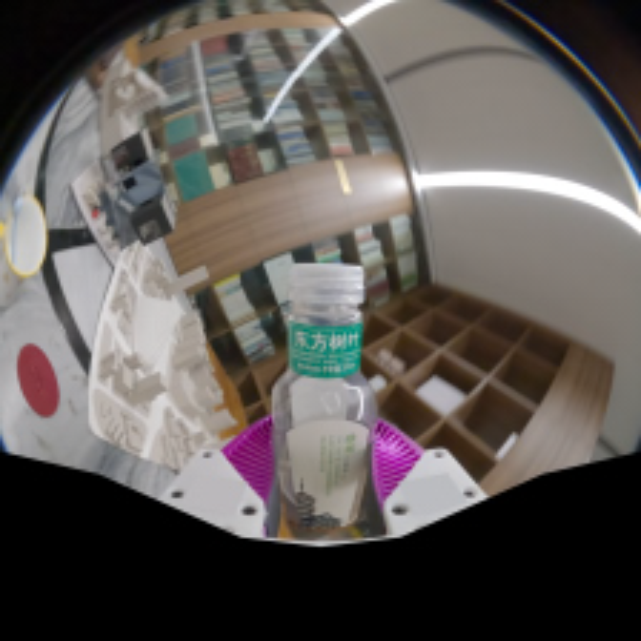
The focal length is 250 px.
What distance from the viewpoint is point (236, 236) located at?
6.496 feet

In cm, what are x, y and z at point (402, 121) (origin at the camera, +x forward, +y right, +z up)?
(217.8, 98.7, 240.8)

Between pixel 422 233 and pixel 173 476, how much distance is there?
10.669ft

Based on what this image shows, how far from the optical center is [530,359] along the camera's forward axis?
1494mm

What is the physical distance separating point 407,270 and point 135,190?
293.6 centimetres

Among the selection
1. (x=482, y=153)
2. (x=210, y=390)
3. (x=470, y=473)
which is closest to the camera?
(x=210, y=390)

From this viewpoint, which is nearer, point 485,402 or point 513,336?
point 485,402

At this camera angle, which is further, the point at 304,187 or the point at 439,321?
the point at 439,321

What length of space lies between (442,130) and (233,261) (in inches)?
101.78

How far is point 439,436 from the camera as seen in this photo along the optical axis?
1510 millimetres

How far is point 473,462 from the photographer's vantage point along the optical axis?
1217 millimetres

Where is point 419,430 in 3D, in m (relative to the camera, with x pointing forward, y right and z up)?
(1.769, 0.795, -0.896)

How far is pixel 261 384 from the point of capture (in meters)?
2.54

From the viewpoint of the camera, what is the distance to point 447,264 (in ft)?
9.29

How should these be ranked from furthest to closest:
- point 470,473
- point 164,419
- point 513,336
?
point 513,336 > point 470,473 > point 164,419

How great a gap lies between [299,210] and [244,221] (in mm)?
514

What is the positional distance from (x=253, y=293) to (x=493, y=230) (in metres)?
2.67

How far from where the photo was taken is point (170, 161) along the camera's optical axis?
1.51 meters

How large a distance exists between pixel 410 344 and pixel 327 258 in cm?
118.2

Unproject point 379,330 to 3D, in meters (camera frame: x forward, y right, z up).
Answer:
(2.802, 0.664, -0.122)

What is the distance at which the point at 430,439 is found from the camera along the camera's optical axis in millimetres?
1455

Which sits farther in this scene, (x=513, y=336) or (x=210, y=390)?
(x=513, y=336)

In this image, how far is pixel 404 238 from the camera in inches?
107.80
